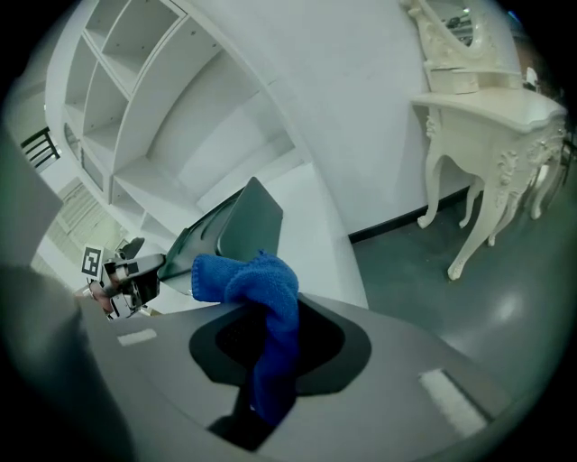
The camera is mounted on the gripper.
**Question:** how far away is the blue cloth at (257, 287) from the camera in this shot
In meters, please. Just the number.
**Answer:** 0.085

**Question:** Let me know the depth of the spot at (294, 148). In meters, please. Just the number.
**Answer:** 0.484

**Question:** What's the camera-distance offset of the spot at (399, 284) beyond the spot at (183, 264)? In meters, please. Just the number.
**Answer:** 0.428

**Question:** Measure the blue cloth at (257, 287) to the spot at (210, 115), straight line. In meters, please. Just the number.
**Answer:** 0.687

**Question:** farther from camera: the spot at (210, 115) than the spot at (237, 304)? Yes or no?
**Answer:** yes

**Question:** Please estimate how far the spot at (214, 284) lies from the spot at (183, 264). In meters, please. Just the number.
**Answer:** 0.115

**Question:** the spot at (217, 170) further than 0.9 metres from cam
Yes or no?
**Answer:** no

